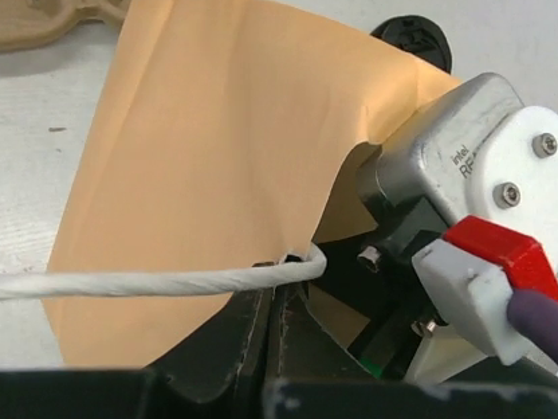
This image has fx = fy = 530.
the spot at pixel [425, 367] z-depth ... 135 mm
the spot at pixel [391, 156] distance to camera ... 116 mm
camera proximity the spot at pixel [30, 348] vs the spot at pixel [66, 398] ... The spot at pixel [66, 398]
camera depth of the spot at pixel [24, 148] ... 405 mm
distance between the spot at pixel [405, 173] and the spot at pixel [391, 156] ... 8 mm
